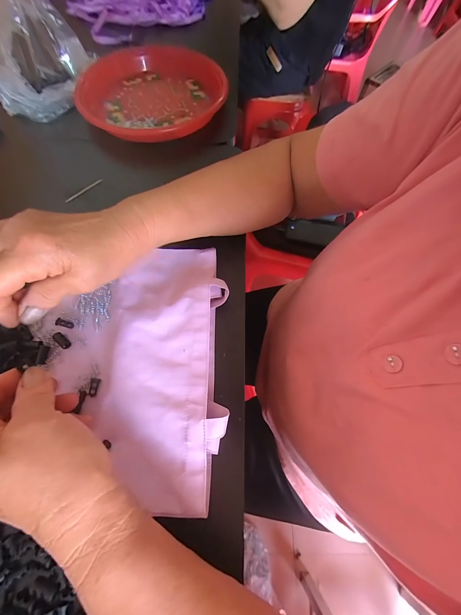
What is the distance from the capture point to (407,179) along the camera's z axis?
0.200 metres

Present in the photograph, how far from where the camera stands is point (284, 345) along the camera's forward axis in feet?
1.057

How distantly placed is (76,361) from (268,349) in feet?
0.808

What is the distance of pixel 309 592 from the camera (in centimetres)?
69.9

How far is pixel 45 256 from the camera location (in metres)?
0.171

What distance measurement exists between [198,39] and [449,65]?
70.7 centimetres

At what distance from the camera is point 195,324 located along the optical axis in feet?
0.830

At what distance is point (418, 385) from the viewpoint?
17.4cm

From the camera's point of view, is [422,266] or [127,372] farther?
[127,372]

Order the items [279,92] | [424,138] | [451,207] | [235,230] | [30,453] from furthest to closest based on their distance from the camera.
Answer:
1. [279,92]
2. [235,230]
3. [424,138]
4. [451,207]
5. [30,453]

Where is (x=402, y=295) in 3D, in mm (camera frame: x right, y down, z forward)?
(127, -9, 187)

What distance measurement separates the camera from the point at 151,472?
209mm

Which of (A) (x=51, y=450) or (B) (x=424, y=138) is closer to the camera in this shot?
(A) (x=51, y=450)

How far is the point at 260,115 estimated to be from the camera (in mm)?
1024

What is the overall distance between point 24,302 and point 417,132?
32.6 centimetres

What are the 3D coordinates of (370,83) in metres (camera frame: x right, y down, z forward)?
(0.795, -1.273, 1.447)

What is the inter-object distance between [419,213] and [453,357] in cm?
9.8

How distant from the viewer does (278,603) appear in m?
0.684

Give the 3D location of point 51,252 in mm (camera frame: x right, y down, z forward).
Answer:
(-121, -37, 172)

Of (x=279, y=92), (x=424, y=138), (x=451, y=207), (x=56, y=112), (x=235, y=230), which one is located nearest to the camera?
(x=451, y=207)

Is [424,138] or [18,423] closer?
[18,423]

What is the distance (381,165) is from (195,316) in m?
0.209
